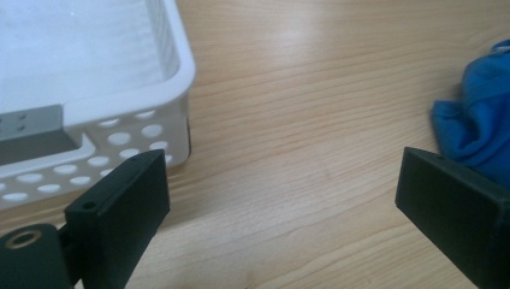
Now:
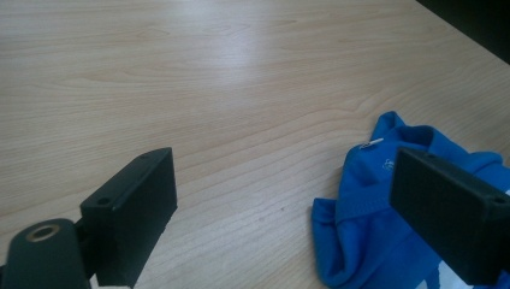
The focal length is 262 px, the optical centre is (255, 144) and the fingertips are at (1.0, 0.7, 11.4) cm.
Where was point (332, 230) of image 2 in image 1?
[457, 120]
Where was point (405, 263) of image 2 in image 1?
out of view
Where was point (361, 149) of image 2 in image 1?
[485, 57]
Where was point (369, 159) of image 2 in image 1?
[498, 62]
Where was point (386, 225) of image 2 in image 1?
out of view
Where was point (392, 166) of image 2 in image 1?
out of view
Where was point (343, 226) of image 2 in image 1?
[476, 107]
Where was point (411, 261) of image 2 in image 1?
out of view
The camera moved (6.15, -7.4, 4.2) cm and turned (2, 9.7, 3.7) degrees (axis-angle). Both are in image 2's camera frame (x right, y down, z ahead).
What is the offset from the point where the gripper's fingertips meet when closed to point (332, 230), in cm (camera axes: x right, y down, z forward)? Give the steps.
Same point in image 1: (457, 120)
Lens distortion: small
Without the rotation = (457, 120) rotated by (-2, -9.7, -3.7) degrees = (392, 121)
Disparity in y = 121 - 230 = -109 px
Pixels from centre = 121 - 144 = -23 px
Depth = (focal length * move down - pixels from centre * move ahead) / disparity = (262 * (-7.4) - (-23) * 4.2) / (-109) = (-1938.8 - (-96.6)) / (-109) = -1842.2 / (-109) = 16.9 cm
Right of the camera = (x - centre x) * depth / focal length = (332 - 255) * 16.9 / 262 = 5.0 cm
Down from the camera = (y - centre y) * depth / focal length = (230 - 144) * 16.9 / 262 = 5.5 cm
Offset = (right, down, depth) - fingertips = (5.0, 5.5, 16.9) - (1.0, 0.7, 11.4) = (4.0, 4.8, 5.5) cm
Between the fingers? no
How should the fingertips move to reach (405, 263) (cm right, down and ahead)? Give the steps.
Same point in image 1: out of view, so can't triangulate
Depth by eye ≈ 13.7 cm
Right of the camera ≈ 8.0 cm
Down from the camera ≈ 6.3 cm
Offset = (right, down, depth) - fingertips = (8.0, 6.3, 13.7) - (1.0, 0.7, 11.4) = (7.0, 5.6, 2.3) cm
Between the fingers? no
